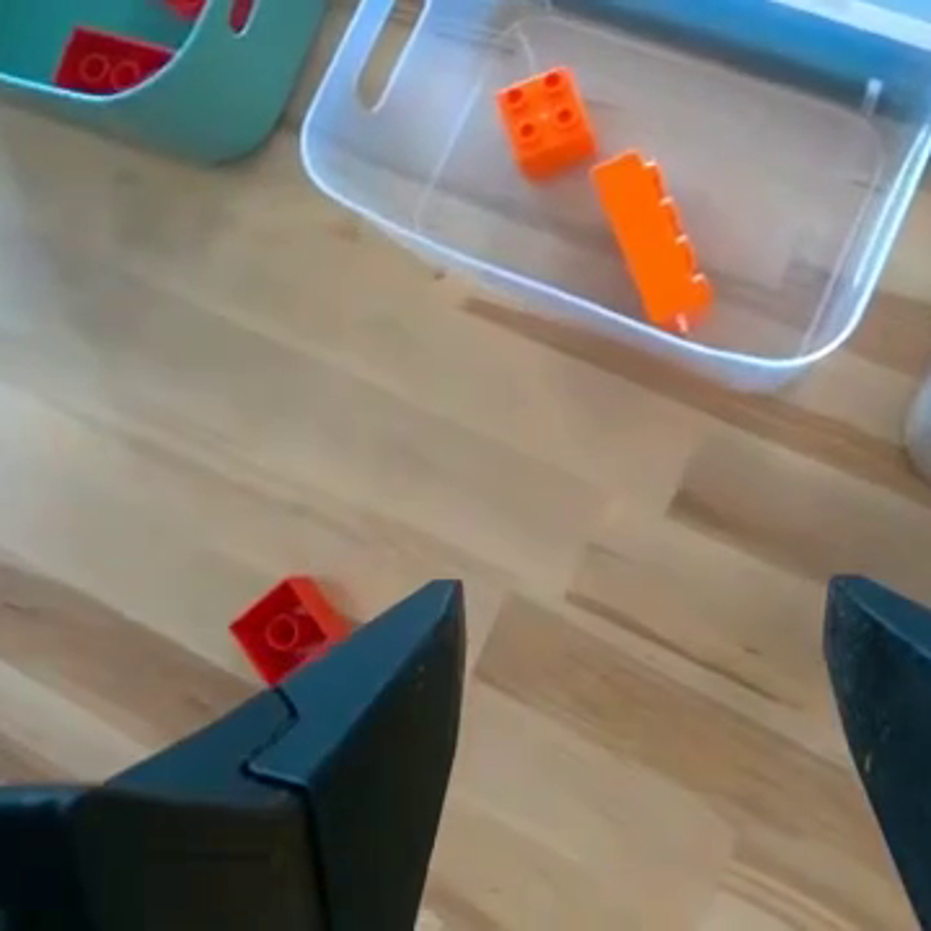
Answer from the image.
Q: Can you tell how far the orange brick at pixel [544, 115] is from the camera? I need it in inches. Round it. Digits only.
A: 13
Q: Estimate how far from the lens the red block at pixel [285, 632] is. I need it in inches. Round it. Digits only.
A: 13
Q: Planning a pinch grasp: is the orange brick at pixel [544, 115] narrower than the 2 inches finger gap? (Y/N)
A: Y
